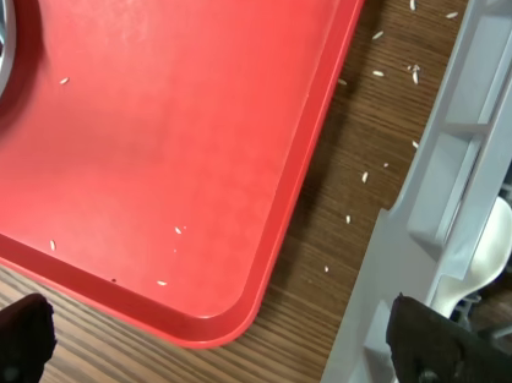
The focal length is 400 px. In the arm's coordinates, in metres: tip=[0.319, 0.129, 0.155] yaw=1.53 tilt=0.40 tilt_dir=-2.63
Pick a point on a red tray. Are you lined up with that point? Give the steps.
Red tray: pixel (134, 163)
Spot straight below the gripper: (275, 204)
Offset right in the picture ≈ -0.100 m
Offset up in the picture ≈ 0.022 m
Picture right, in the arm's axes = (cos(yaw), sin(yaw)) = (cos(1.53), sin(1.53)) = (0.041, 0.999)
Picture up, in the arm's axes = (-sin(yaw), cos(yaw)) = (-0.999, 0.041)
Move = offset right × picture right + offset up × picture up = -0.100 × (0.041, 0.999) + 0.022 × (-0.999, 0.041) = (-0.026, -0.099) m
Goal = tip + move = (0.319, 0.129) + (-0.026, -0.099) = (0.293, 0.030) m
Distance to move = √((-0.026)² + (-0.099)²) = 0.102 m
Lined up (within 0.02 m)? 0.102 ≥ 0.02, so no
